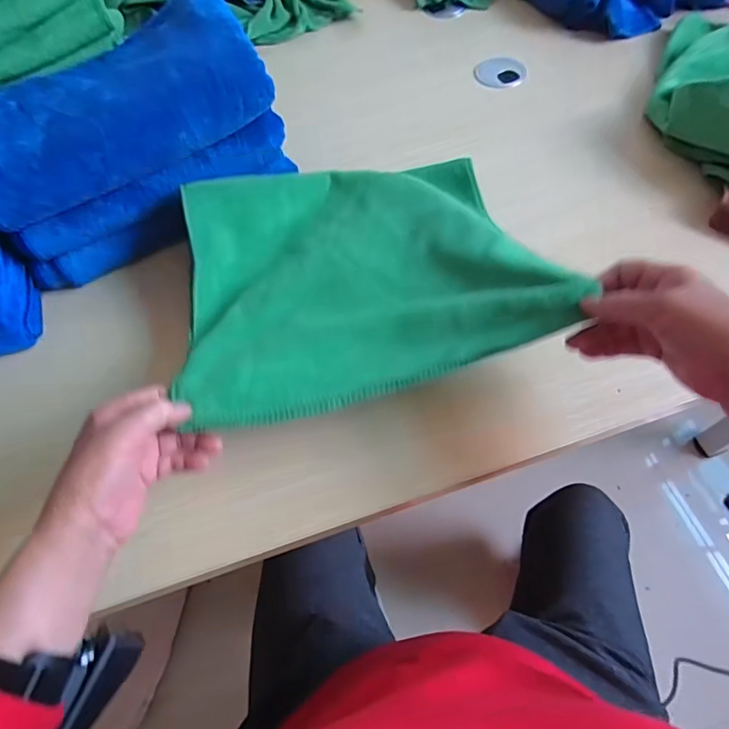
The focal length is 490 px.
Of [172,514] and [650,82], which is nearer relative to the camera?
[172,514]

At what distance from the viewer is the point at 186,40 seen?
461 mm

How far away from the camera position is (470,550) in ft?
3.820

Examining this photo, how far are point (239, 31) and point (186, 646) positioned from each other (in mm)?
1114

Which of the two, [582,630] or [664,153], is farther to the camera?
[664,153]

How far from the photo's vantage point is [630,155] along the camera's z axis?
1.883 ft

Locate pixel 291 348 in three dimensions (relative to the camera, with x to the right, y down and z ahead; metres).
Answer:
(-0.059, -0.013, 0.394)

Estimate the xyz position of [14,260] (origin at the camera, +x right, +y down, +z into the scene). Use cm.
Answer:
(-35.4, -10.5, 49.1)

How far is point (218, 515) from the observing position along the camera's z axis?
420mm

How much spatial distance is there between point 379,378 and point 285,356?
78 millimetres

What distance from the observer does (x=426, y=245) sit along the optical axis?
452 mm

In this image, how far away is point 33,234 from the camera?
462 mm

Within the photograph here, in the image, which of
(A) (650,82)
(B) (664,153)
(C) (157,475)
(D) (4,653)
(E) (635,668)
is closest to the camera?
(D) (4,653)

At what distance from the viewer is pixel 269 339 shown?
400mm

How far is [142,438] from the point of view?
314mm

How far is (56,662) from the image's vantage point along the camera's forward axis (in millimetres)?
274

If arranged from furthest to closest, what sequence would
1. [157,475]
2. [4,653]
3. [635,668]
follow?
[635,668] > [157,475] > [4,653]

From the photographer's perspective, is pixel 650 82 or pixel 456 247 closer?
pixel 456 247

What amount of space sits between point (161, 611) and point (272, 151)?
3.166 ft

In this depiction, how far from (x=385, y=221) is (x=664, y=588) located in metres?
1.024

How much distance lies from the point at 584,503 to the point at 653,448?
1.702 feet

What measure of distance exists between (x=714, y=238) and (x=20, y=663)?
0.662 metres

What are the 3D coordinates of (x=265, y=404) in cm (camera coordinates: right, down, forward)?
(-7.4, 3.0, 36.4)
